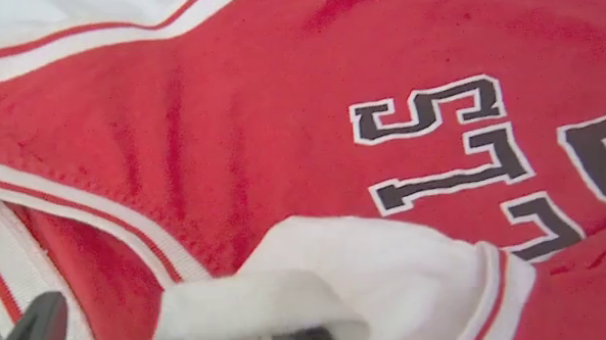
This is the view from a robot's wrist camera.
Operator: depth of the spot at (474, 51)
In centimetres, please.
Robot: 25.4 centimeters.
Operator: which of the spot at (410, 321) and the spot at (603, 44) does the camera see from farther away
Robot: The spot at (603, 44).
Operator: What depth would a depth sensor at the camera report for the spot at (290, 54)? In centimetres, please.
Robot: 23.3 centimeters.
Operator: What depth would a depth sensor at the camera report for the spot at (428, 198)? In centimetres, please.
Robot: 19.4 centimeters.
